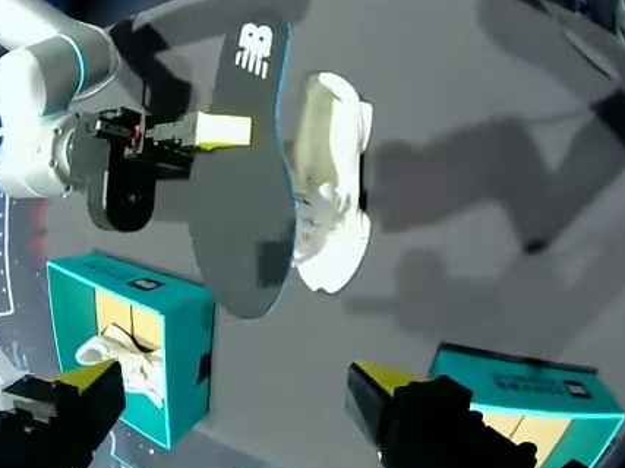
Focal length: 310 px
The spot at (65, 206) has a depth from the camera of 64 centimetres.
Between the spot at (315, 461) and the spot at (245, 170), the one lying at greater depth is the spot at (315, 461).
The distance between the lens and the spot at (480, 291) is 41 centimetres.
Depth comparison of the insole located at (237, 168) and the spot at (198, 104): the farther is the spot at (198, 104).
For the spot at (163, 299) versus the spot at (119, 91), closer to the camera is the spot at (163, 299).
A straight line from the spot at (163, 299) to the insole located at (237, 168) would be 32 centimetres long.
